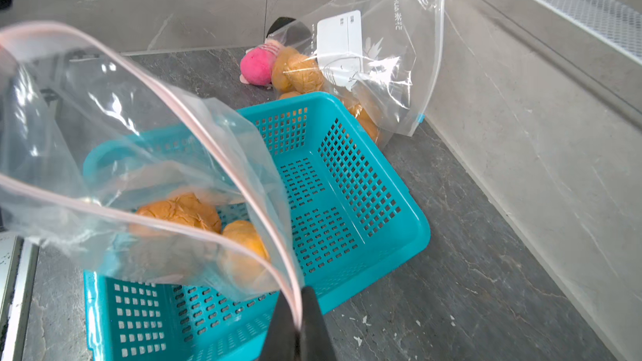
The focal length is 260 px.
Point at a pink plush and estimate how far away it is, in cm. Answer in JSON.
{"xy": [257, 64], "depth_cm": 52.3}
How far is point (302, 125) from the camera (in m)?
0.443
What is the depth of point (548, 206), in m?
0.439
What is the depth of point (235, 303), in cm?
33.3
